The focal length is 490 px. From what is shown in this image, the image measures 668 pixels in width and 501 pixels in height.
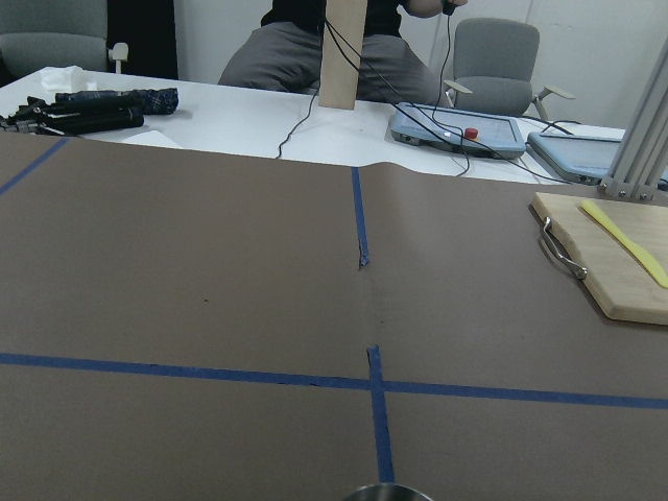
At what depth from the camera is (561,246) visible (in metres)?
0.559

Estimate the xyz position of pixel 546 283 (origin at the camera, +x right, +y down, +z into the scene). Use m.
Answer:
(0.219, 0.031, 0.502)

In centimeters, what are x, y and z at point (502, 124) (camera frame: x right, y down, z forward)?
(40.9, -31.4, 118.3)

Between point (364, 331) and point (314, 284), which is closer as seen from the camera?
point (364, 331)

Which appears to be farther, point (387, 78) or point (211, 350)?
point (387, 78)

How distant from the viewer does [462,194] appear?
2.153ft

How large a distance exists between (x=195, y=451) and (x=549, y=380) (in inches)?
10.76

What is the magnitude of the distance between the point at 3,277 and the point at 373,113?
999mm

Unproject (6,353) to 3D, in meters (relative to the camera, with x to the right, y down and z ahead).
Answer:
(-0.240, 0.073, 0.354)

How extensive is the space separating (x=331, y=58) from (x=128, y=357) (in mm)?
1005

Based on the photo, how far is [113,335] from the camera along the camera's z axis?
1.244ft

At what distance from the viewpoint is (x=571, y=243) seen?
548 millimetres

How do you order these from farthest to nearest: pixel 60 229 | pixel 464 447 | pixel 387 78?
pixel 387 78
pixel 60 229
pixel 464 447

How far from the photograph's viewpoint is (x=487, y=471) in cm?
31.5

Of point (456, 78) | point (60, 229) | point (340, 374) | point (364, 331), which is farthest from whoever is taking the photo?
point (456, 78)

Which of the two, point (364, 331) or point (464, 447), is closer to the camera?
point (464, 447)

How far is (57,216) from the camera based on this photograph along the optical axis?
510mm

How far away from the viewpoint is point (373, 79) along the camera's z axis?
1456mm

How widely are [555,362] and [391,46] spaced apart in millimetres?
1286

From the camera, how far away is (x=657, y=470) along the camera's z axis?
12.93 inches

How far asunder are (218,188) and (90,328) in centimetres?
26.3

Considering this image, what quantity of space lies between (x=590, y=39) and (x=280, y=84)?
1.857 meters

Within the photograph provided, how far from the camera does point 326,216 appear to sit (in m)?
0.569
